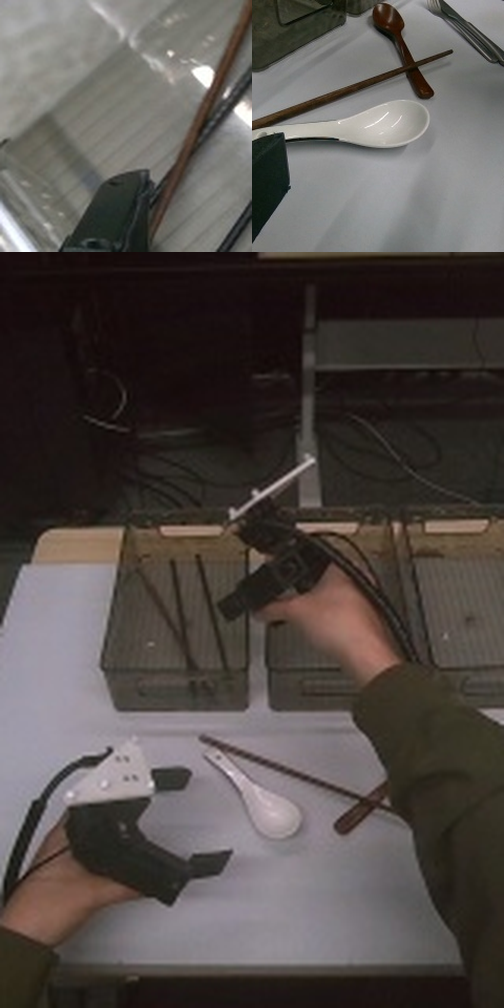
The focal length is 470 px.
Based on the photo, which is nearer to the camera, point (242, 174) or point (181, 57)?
point (242, 174)

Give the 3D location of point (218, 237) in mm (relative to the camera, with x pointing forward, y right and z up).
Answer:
(210, 42, -51)

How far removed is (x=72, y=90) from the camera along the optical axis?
0.266m

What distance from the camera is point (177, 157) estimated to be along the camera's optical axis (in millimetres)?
232

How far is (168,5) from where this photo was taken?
27.0 centimetres

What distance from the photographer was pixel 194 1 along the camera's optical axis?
0.267 metres

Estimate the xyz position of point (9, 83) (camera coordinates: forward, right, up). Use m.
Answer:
(0.240, -0.055, 0.020)

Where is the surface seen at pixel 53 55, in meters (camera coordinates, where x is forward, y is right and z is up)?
(0.245, -0.035, 0.034)

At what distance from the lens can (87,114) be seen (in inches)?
10.14

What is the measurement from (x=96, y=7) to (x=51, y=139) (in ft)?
0.236

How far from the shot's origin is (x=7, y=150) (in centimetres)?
26.1

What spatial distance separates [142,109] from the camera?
24.9 centimetres

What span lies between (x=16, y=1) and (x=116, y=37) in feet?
0.213

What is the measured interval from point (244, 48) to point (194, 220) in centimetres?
9.4

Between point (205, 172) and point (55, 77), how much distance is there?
0.303ft

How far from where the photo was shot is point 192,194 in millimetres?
222

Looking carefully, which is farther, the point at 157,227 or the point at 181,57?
the point at 181,57

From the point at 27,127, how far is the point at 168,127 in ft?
0.255

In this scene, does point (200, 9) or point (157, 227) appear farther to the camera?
point (200, 9)

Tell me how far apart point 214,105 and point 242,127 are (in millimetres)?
19

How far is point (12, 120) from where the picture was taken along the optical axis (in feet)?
0.843
